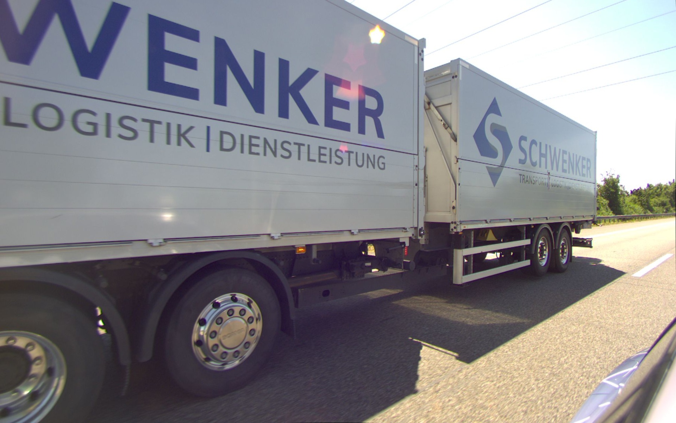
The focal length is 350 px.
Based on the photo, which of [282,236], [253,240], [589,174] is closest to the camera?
[253,240]

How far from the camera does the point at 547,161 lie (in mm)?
7193

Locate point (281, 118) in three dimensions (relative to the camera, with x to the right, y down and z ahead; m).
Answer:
(-0.45, -0.74, 3.04)

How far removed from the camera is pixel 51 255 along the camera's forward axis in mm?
2031

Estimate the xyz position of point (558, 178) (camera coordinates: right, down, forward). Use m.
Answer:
(4.88, -0.61, 7.58)

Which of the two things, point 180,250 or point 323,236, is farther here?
point 323,236

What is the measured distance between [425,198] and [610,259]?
7.65 meters

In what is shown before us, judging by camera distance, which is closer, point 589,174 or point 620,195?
point 589,174

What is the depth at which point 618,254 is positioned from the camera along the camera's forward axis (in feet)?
36.3

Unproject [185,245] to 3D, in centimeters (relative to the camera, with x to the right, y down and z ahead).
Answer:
(-103, 26, 243)

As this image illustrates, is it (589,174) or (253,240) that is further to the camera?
(589,174)

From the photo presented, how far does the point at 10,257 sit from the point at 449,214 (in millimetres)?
5068

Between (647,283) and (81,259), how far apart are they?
9.11 meters

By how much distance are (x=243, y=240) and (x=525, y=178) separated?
568cm

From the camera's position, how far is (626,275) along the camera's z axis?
7640 mm

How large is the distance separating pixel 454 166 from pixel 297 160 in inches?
125

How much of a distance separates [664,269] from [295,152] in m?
10.0

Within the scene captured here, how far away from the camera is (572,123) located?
322 inches

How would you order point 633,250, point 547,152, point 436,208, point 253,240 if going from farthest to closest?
point 633,250
point 547,152
point 436,208
point 253,240

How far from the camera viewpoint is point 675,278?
7201mm

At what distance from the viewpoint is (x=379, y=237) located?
3919mm

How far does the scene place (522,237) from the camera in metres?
7.30

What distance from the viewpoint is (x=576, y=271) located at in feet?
26.6
